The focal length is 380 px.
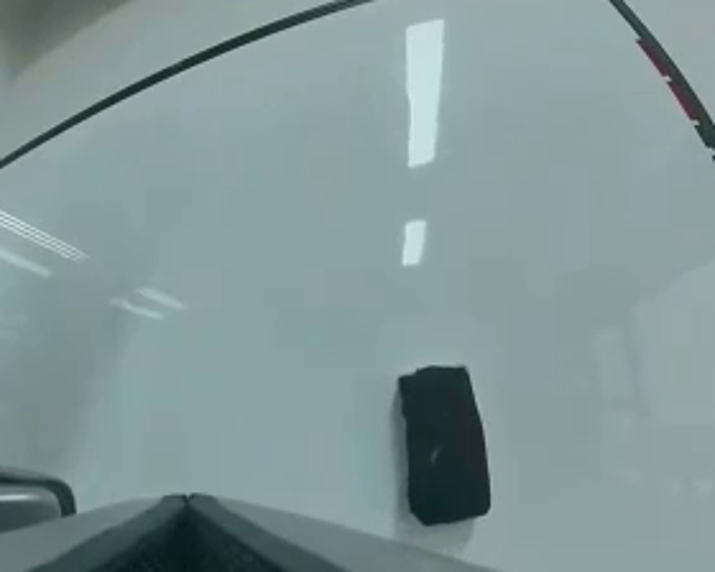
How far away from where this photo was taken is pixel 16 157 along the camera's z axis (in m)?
0.493

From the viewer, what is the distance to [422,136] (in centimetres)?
42.1

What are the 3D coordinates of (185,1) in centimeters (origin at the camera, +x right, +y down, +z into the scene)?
(-46.2, -93.7, 101.3)

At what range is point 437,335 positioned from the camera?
36.0cm

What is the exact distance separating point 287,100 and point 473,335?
13.05 inches

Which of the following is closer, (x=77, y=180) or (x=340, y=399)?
(x=340, y=399)

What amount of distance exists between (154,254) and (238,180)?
0.132m

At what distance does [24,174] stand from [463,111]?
2.174ft

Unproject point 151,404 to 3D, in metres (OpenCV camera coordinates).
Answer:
(-0.205, 0.127, 0.349)

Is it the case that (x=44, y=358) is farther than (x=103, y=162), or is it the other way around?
(x=103, y=162)

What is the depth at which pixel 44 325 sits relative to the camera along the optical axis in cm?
38.5

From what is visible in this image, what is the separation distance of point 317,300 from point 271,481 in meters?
0.174

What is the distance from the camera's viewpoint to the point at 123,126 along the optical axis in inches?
18.57

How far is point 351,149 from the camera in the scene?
0.423 m

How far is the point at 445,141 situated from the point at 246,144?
220 mm

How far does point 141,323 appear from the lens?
0.378 m

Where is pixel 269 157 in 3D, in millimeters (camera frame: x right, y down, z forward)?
(-92, -148, 428)

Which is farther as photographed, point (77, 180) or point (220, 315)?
point (77, 180)

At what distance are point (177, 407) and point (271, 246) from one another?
0.194 metres

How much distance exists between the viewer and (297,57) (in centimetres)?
47.1

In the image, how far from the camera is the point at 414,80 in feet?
1.455
